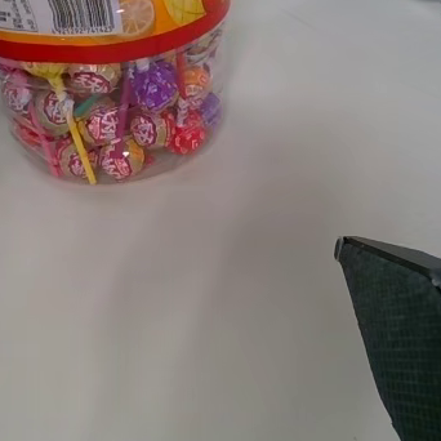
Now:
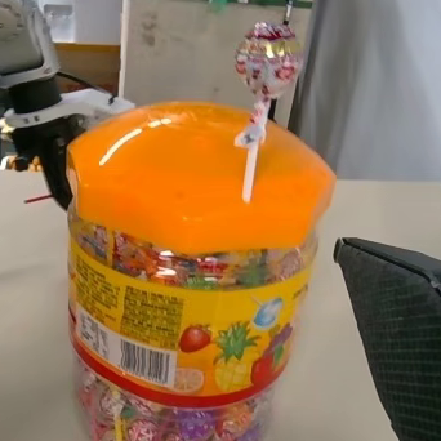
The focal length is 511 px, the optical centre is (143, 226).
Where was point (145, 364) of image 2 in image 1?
[82, 11]
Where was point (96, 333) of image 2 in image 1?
[12, 1]
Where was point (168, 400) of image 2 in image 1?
[121, 54]
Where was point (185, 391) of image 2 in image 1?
[137, 33]
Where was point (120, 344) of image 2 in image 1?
out of view
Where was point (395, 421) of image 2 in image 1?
on the gripper
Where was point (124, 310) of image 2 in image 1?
out of view
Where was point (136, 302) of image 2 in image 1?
out of view
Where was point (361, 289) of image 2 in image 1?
on the gripper
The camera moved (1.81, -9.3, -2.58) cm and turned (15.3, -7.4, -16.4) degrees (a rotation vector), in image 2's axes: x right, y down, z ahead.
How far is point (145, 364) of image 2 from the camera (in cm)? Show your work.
In image 1: (82, 11)
Lens distortion: small
Without the rotation = (82, 11) rotated by (-15.3, 7.4, 16.4) degrees = (190, 158)
Shift in y = 158 - 364 = -206 px
Pixels from centre = 158 - 226 = -68 px
Depth = (focal length · move down - pixels from centre · move ahead) / shift = (511 · (-9.3) - (-68) · (-2.58)) / (-206) = (-4752.3 - 175.44) / (-206) = -4927.74 / (-206) = 23.9 cm
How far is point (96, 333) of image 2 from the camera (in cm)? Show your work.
In image 1: (12, 1)
Lens distortion: small
Without the rotation = (12, 1) rotated by (-15.3, 7.4, 16.4) degrees = (131, 135)
Shift in y = 135 - 333 = -198 px
Pixels from centre = 135 - 226 = -91 px
Depth = (focal length · move down - pixels from centre · move ahead) / shift = (511 · (-9.3) - (-91) · (-2.58)) / (-198) = (-4752.3 - 234.78) / (-198) = -4987.08 / (-198) = 25.2 cm
